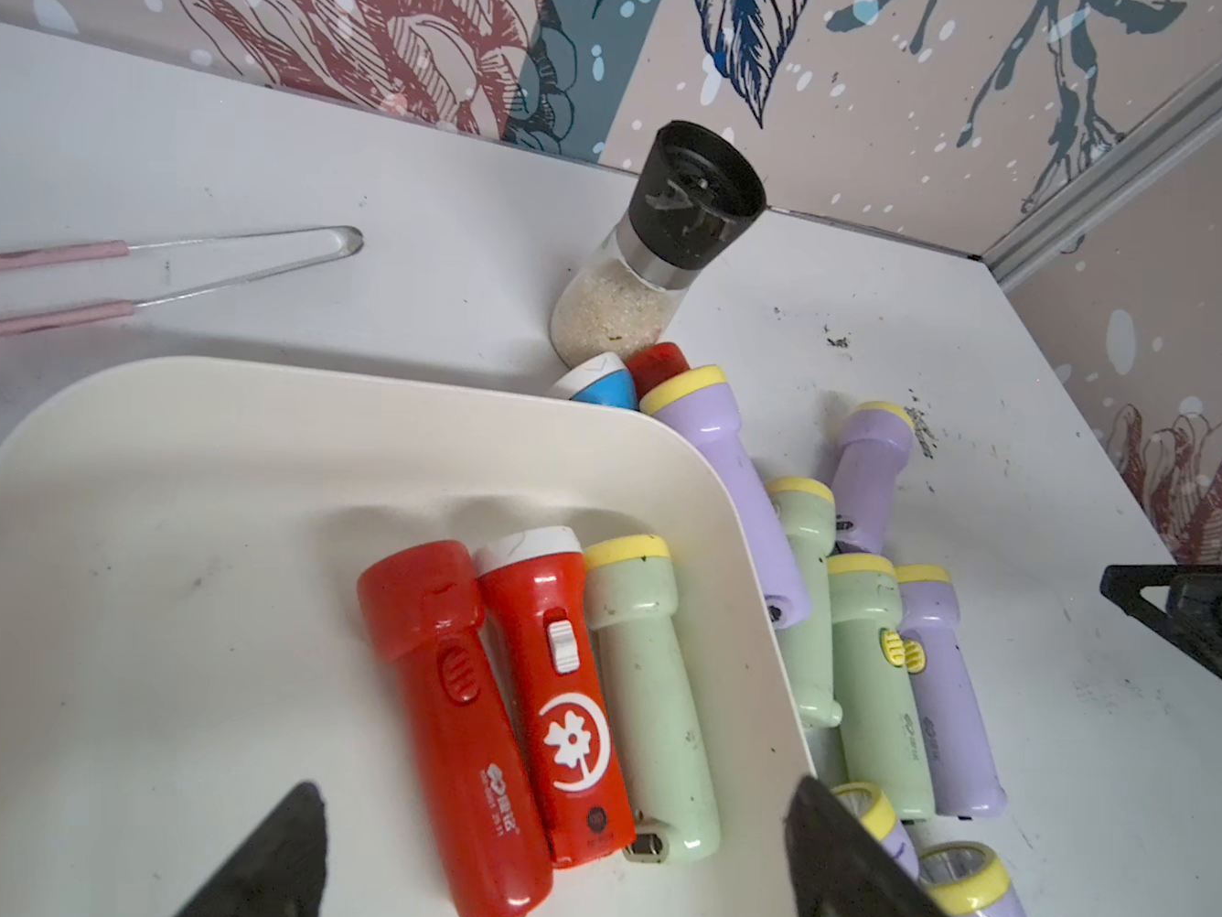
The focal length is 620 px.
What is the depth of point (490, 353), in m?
0.352
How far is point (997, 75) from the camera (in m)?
0.555
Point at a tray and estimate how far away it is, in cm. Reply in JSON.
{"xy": [157, 678], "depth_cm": 21.5}
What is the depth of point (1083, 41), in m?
0.544
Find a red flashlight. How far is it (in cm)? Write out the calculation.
Pixel: (420, 587)
Opposite edges: (413, 749), (509, 723)
Apparent size = √((509 − 413)² + (749 − 723)²) = 99 px
Actual size ≈ 3.3 cm
Depth = focal length × actual size ÷ apparent size = 620 × 3.3 ÷ 99 = 20.7 cm
